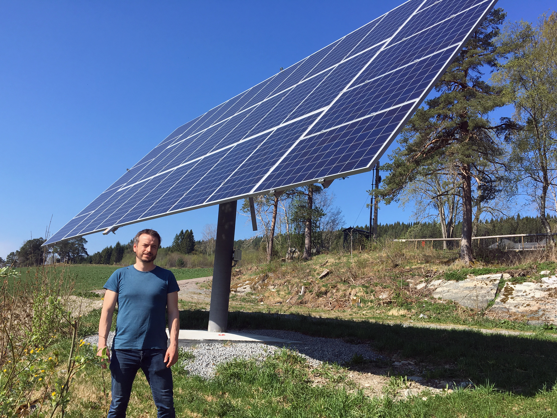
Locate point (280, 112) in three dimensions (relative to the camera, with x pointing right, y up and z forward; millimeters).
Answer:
(34, 2442, 9957)

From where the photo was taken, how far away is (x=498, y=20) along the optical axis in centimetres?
2316

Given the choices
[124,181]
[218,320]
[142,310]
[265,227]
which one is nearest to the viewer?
[142,310]

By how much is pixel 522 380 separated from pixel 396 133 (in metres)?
4.11

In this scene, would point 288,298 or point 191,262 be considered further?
point 191,262

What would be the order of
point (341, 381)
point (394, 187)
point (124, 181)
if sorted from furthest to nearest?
point (394, 187)
point (124, 181)
point (341, 381)

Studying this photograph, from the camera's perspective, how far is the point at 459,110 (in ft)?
68.4

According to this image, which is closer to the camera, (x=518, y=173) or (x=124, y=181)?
(x=124, y=181)

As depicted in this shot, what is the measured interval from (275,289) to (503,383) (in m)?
18.4

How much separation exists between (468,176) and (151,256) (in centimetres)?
2069

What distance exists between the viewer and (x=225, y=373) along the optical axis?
620cm

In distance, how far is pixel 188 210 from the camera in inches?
281

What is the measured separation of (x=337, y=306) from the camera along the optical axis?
59.3 feet

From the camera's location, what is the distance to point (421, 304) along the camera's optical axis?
52.6 feet

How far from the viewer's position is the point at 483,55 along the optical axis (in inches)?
873

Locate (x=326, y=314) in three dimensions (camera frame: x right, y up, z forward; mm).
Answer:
(1864, -4098, 15271)

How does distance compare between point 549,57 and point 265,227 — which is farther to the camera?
point 265,227

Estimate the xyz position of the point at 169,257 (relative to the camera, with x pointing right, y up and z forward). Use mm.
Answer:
(-19237, -8620, 68973)

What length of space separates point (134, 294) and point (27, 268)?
684cm

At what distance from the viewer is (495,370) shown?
635 centimetres

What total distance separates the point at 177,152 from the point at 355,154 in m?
9.51

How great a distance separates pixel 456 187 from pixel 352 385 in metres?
28.6

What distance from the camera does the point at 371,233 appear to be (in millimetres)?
33209
